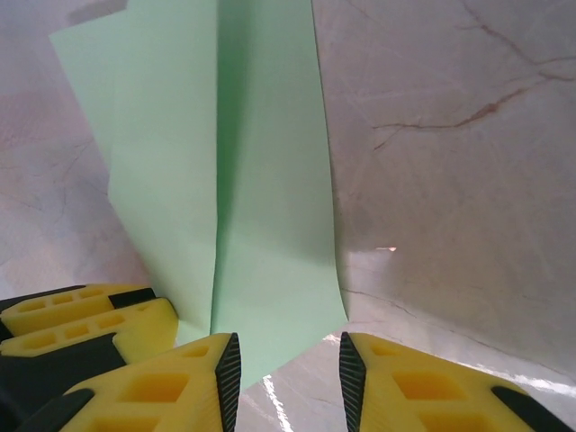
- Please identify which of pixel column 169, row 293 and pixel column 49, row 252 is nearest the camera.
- Pixel column 169, row 293 is nearer.
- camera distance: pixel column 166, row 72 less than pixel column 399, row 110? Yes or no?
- No.
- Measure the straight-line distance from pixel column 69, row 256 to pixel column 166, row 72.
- They're about 16.0 centimeters apart.
